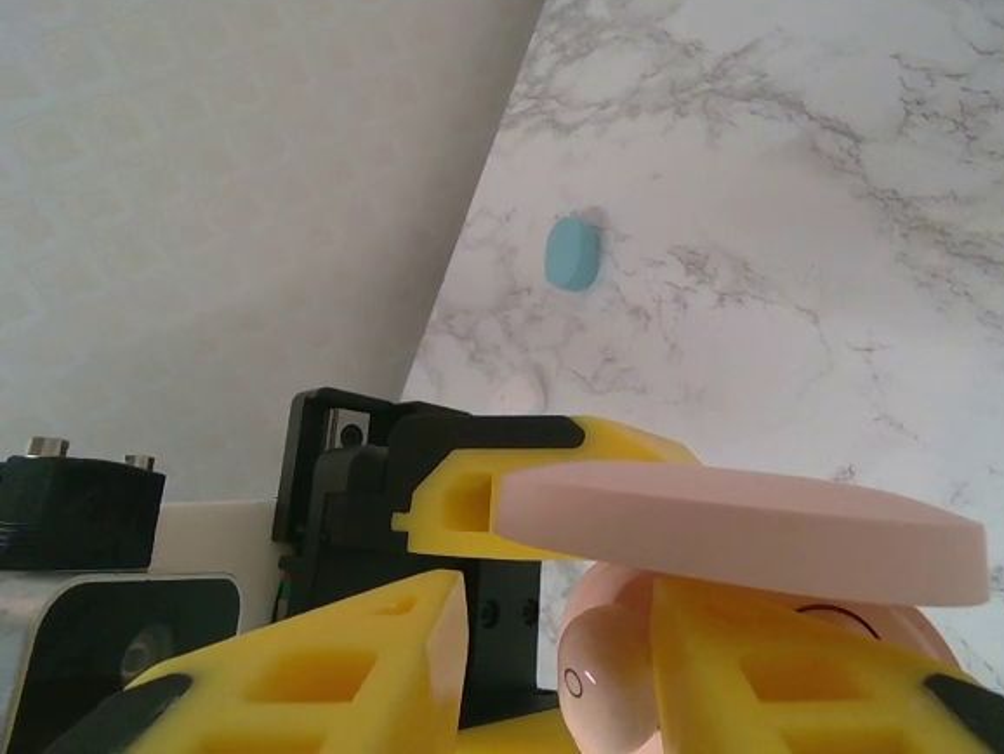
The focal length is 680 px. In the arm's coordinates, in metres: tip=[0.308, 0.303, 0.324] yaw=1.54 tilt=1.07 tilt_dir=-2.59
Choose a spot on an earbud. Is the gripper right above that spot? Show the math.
Earbud: pixel (608, 697)
Spot straight below the gripper: (650, 594)
Error right in the picture ≈ -0.008 m
Error up in the picture ≈ -0.015 m
Picture right, in the arm's axes = (cos(yaw), sin(yaw)) = (cos(1.54), sin(1.54)) = (0.031, 1.000)
Picture up, in the arm's axes = (-sin(yaw), cos(yaw)) = (-1.000, 0.031)
Move = error right × picture right + error up × picture up = -0.008 × (0.031, 1.000) + (-0.015) × (-1.000, 0.031) = (0.015, -0.008) m
Goal = tip + move = (0.308, 0.303) + (0.015, -0.008) = (0.323, 0.295) m
Distance to move = √(0.015² + (-0.008)²) = 0.017 m
Lined up (within 0.02 m)? 0.017 < 0.02, so yes
